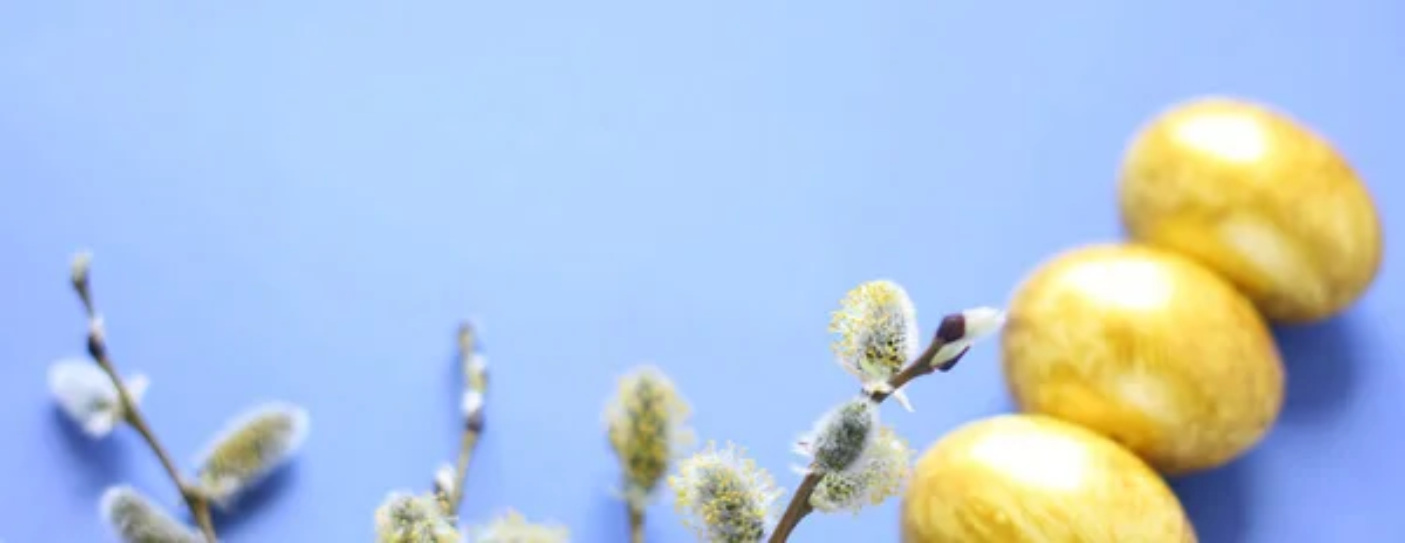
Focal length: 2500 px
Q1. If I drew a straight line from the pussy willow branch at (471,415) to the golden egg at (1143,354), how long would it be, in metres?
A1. 0.135 metres

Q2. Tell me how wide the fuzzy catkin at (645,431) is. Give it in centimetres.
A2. 1.4 centimetres

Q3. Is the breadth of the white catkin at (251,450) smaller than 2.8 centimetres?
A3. yes

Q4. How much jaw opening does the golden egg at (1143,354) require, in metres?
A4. 0.038 metres

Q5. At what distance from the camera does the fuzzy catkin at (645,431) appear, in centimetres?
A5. 46.4 centimetres

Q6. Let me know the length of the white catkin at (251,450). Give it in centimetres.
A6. 2.6 centimetres

